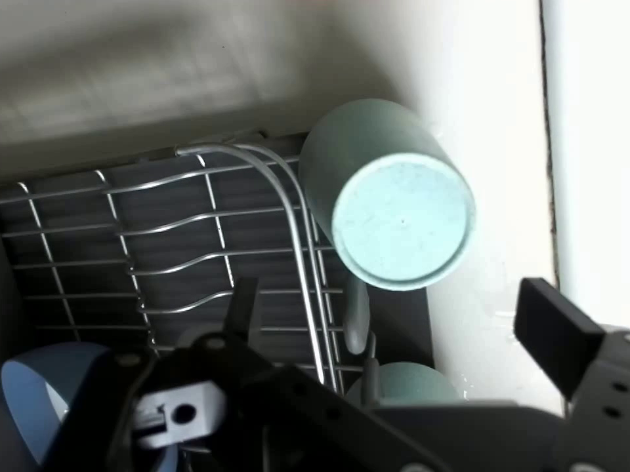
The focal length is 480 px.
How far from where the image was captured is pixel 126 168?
35.6cm

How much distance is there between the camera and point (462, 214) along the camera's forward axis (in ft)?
0.617

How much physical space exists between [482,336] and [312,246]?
0.147 m

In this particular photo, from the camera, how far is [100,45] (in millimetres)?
386

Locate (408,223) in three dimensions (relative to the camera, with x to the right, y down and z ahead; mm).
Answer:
(36, -5, 187)

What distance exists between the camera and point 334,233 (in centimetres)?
18.8

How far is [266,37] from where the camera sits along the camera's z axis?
34.2cm

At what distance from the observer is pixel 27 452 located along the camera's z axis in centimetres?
42.6

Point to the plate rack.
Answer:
(165, 230)

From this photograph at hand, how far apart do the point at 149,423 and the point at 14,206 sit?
0.379m

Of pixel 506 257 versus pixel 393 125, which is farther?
pixel 506 257

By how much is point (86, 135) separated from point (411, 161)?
13.43 inches

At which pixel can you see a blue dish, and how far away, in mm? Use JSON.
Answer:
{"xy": [53, 381], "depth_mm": 323}

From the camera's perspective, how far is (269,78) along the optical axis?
350mm

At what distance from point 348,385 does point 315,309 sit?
0.063 metres

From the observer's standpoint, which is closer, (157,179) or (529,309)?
(529,309)

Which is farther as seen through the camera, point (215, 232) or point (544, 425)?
point (215, 232)

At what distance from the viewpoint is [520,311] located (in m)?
0.160

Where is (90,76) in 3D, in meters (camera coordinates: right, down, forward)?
(-0.188, -0.134, 0.398)
